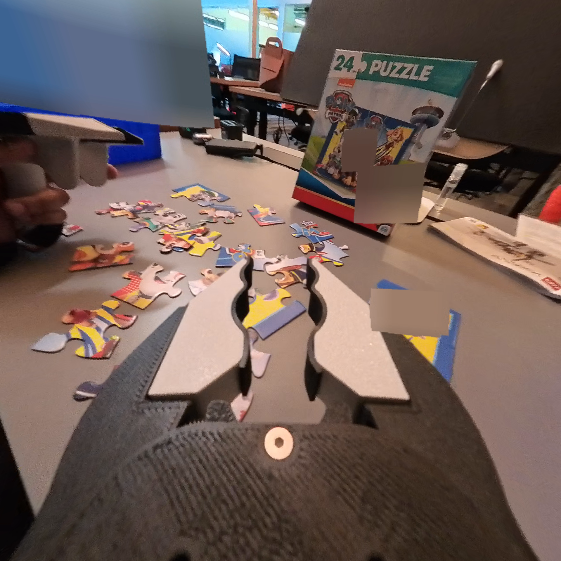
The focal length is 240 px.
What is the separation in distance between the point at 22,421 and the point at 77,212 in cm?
29.4

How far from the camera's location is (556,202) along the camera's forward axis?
5.925 ft

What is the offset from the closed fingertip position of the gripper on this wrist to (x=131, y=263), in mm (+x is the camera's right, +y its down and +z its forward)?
(-170, -5, 116)

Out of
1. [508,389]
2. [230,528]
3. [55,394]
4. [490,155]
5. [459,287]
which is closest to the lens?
[230,528]

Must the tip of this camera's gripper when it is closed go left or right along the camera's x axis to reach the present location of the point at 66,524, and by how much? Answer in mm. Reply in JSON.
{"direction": "left", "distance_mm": 38}

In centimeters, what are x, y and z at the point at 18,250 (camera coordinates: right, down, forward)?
(-29.3, -3.3, 26.3)

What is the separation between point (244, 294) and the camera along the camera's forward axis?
103mm

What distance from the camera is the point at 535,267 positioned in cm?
33.9

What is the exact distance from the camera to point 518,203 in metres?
1.491

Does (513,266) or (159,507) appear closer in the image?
(159,507)

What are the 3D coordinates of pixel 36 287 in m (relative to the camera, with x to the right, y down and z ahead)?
(-0.236, 0.006, 0.228)

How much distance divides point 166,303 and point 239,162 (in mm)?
485

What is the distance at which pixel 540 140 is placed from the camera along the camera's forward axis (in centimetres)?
28.9

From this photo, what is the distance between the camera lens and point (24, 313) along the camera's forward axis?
0.205 metres

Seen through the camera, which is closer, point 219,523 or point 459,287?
point 219,523

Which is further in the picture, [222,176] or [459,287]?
[222,176]

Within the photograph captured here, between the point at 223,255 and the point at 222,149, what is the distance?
1.465 ft

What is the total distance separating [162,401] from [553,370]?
0.331m

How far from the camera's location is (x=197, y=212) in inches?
14.80

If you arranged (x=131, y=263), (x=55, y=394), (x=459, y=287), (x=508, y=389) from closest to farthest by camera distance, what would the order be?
(x=55, y=394), (x=508, y=389), (x=131, y=263), (x=459, y=287)

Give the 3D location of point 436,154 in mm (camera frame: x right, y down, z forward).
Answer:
(1212, -980, 1834)

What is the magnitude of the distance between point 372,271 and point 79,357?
310 mm

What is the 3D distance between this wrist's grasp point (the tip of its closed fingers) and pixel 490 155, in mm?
370

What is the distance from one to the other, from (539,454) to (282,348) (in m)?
0.195

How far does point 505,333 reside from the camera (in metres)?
0.248

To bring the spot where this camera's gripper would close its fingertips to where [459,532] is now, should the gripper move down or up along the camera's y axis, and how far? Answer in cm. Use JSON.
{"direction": "down", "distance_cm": 5.6}

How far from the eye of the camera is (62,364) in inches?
6.90
